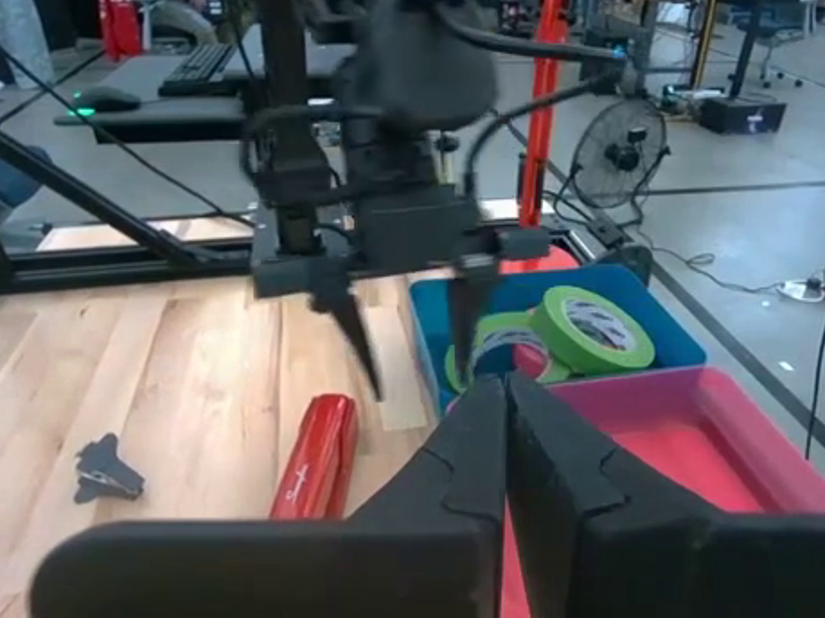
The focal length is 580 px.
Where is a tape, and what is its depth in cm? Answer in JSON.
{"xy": [595, 340], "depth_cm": 55.2}
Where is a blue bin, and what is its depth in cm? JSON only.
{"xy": [612, 282], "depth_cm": 65.8}
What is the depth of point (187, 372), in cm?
59.1
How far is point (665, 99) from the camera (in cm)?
459.5
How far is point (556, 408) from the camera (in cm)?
8.9
